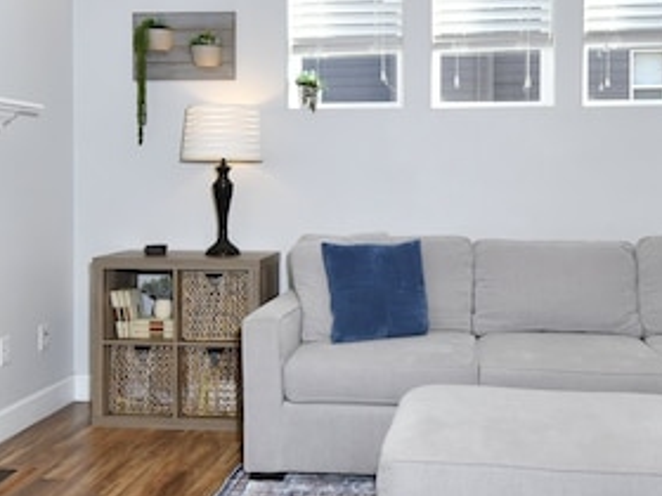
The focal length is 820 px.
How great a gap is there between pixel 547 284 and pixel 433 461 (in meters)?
1.57

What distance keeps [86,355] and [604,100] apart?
2.82m

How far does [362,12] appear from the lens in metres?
3.86

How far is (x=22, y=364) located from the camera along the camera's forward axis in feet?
12.2

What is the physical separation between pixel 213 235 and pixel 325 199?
580 mm

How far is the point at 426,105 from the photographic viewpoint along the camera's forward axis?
3.81 metres

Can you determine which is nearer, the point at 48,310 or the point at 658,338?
the point at 658,338

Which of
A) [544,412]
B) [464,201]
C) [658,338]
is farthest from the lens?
[464,201]

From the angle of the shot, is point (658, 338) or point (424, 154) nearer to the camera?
point (658, 338)

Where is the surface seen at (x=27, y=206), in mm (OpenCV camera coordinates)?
(-1345, -193, 3707)

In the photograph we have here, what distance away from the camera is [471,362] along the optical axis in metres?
2.99

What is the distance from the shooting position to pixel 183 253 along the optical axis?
386 centimetres

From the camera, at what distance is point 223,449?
3.42 metres

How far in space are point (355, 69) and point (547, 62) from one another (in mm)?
912

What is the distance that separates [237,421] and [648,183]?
2.14 meters

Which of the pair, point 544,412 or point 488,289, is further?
point 488,289

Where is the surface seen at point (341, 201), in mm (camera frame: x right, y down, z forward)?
(54, -227, 3910)

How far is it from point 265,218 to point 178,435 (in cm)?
106

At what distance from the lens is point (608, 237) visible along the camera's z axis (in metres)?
3.71

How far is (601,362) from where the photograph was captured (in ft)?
9.53

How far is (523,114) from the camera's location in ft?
12.2

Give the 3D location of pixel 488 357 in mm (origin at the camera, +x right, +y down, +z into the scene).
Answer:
(576, 394, 3002)

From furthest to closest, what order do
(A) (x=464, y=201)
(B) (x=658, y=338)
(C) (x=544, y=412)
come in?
(A) (x=464, y=201)
(B) (x=658, y=338)
(C) (x=544, y=412)
